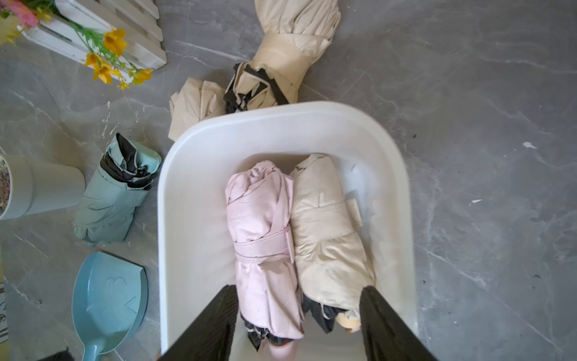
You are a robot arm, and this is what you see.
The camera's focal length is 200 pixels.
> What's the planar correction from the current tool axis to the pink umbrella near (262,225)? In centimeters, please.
Left by 3.0 centimeters / down by 2.8 centimeters.
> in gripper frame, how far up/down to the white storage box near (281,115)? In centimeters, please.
Up by 6.5 centimeters.
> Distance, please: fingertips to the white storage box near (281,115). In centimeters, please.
9.5 centimeters.
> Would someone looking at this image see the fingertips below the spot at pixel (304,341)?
No.
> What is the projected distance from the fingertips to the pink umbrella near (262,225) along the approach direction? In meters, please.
0.085 meters.
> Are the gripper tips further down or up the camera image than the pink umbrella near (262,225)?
Down.
